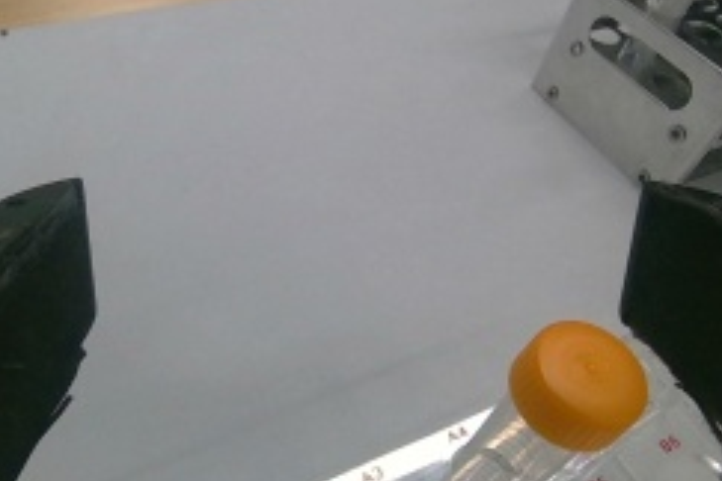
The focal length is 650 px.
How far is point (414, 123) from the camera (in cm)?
34.6
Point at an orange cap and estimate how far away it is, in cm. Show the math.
Location: (577, 375)
Edges: (536, 428), (623, 342)
Apparent size = sqrt((623 - 536)^2 + (428 - 342)^2) = 122 px
True size ≈ 2.1 cm
Depth = focal length * true size / apparent size = 650 * 2.1 / 122 = 11.2 cm
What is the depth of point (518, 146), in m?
0.343
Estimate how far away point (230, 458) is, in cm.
21.4
